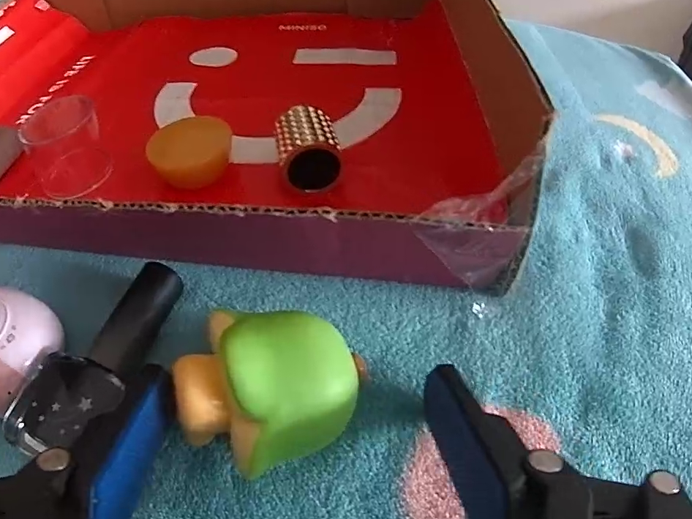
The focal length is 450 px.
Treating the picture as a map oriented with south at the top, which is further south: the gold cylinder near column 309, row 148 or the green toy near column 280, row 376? The gold cylinder.
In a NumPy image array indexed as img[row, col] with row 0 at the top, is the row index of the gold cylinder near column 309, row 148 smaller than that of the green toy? Yes.
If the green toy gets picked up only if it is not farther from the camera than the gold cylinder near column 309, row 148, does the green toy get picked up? Yes.
